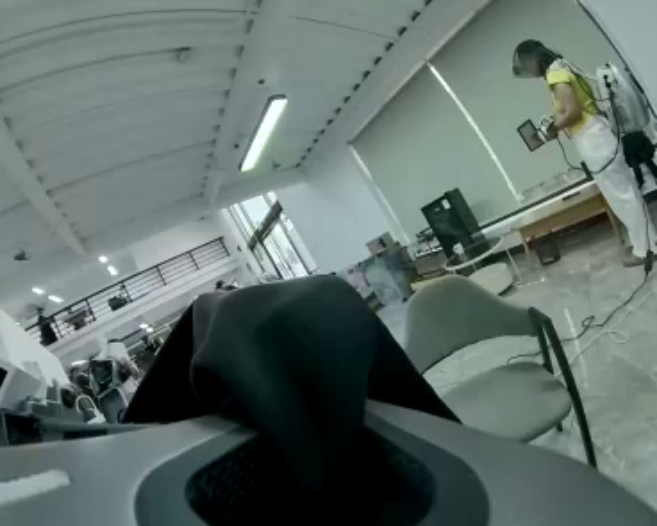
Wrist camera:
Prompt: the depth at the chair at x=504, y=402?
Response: The camera sees the chair at x=504, y=402 at a depth of 2.2 feet.

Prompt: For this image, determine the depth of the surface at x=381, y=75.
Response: Relative to the camera, the surface at x=381, y=75 sits at a depth of 10.5 feet.

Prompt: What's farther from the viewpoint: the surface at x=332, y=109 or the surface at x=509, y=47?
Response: Between the surface at x=332, y=109 and the surface at x=509, y=47, the one lying at greater depth is the surface at x=332, y=109.

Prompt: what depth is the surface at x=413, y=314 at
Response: From where the picture was taken, the surface at x=413, y=314 is about 3.4 feet away.

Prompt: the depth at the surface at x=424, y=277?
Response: The distance between the lens and the surface at x=424, y=277 is 12.4 feet.

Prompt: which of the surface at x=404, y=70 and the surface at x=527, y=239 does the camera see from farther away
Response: When the surface at x=404, y=70 and the surface at x=527, y=239 are compared by camera distance, the farther is the surface at x=404, y=70.

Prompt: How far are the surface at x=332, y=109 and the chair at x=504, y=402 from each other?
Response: The vector from the surface at x=332, y=109 to the chair at x=504, y=402 has a length of 13.5 feet.

